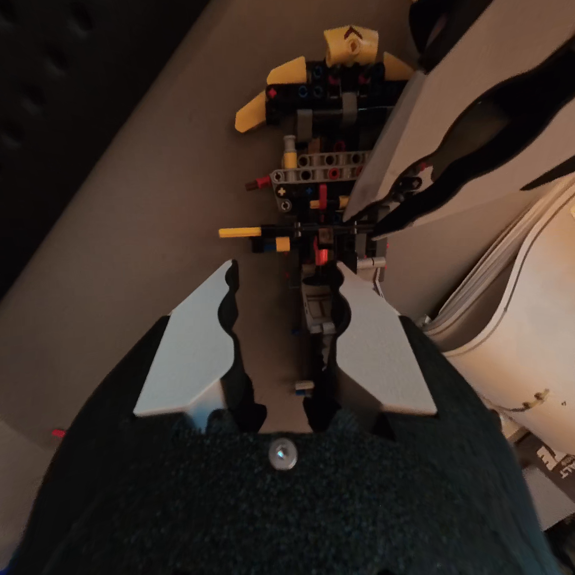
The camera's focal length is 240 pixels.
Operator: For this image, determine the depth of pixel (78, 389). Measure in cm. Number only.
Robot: 19.8
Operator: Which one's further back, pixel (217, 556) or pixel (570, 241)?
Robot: pixel (570, 241)
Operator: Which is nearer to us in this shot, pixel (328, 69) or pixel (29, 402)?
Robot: pixel (328, 69)
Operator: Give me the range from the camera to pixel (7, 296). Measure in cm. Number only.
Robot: 16.9
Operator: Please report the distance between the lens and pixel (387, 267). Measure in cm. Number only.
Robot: 19.0
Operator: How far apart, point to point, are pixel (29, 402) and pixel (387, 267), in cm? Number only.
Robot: 31.1
